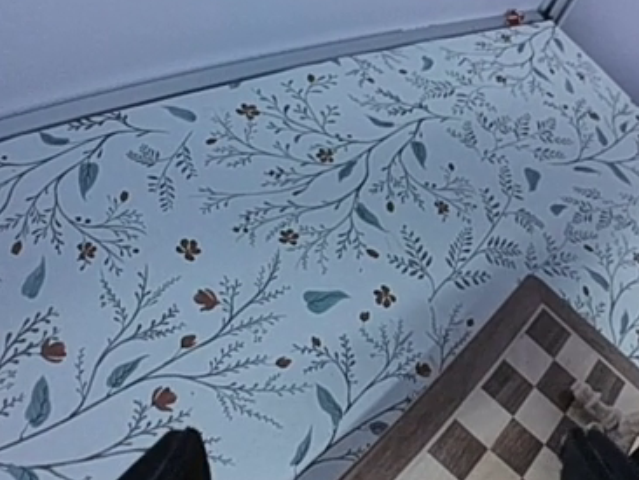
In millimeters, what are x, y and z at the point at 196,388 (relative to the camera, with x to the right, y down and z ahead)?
(-76, 92, 355)

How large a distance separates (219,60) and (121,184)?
0.17 metres

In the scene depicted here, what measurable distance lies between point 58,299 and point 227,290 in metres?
0.11

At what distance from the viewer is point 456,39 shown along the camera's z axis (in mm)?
640

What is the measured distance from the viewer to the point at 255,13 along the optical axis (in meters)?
0.51

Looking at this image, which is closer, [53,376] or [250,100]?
[53,376]

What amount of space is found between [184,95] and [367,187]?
174mm

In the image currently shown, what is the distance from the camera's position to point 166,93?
0.48m

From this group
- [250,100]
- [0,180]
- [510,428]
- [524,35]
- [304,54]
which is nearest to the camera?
[510,428]

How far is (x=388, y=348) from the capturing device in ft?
1.33

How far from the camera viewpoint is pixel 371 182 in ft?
1.59

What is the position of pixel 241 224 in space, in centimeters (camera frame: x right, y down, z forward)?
(-5.6, -1.1, 43.0)

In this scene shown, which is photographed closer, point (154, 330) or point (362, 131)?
point (154, 330)

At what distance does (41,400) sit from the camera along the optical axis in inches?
12.70

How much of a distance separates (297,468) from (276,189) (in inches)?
8.25

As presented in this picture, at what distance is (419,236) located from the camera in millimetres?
467

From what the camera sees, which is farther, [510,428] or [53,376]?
[510,428]

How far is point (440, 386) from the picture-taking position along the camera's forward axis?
1.216 ft

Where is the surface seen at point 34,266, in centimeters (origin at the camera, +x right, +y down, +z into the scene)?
(-18.9, 2.2, 36.6)

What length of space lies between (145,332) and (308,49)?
0.33 m

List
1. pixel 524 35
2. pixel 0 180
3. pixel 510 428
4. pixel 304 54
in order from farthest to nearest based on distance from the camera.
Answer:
pixel 524 35, pixel 304 54, pixel 0 180, pixel 510 428

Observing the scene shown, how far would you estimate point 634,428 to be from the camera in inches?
15.02

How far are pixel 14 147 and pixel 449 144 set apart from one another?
0.38m
